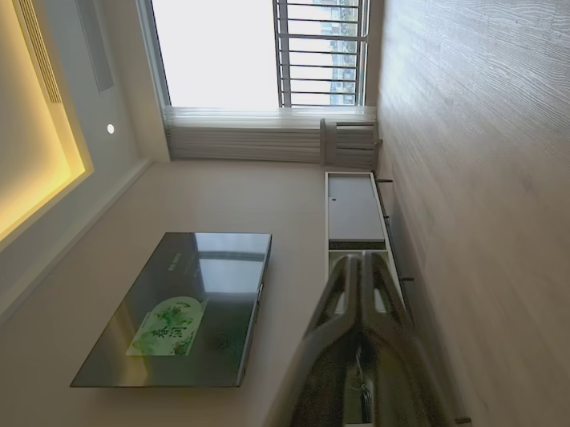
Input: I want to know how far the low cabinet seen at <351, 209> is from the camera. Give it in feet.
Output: 7.7 ft
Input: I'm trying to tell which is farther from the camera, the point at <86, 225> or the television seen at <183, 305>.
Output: The point at <86, 225>
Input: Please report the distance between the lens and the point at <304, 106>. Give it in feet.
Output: 13.6 ft
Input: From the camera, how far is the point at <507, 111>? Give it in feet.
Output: 3.2 ft
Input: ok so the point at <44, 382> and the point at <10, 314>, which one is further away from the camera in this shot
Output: The point at <10, 314>
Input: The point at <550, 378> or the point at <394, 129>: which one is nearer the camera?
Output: The point at <550, 378>
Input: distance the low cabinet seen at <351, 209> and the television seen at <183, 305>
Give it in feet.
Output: 3.5 ft
